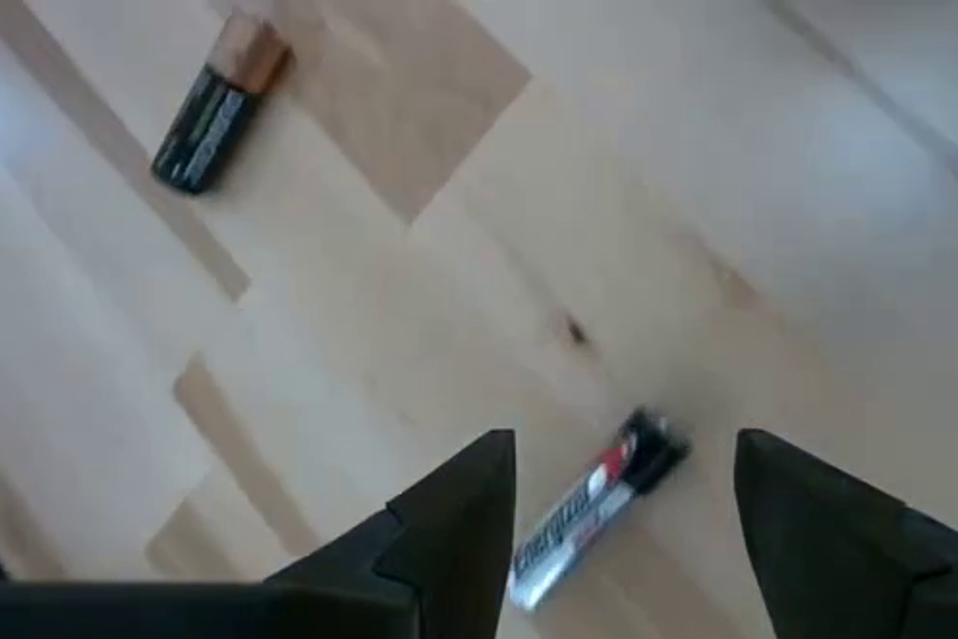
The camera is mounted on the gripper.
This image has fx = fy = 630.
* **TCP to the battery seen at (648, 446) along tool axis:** 17 millimetres
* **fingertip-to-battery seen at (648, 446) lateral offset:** right by 6 millimetres
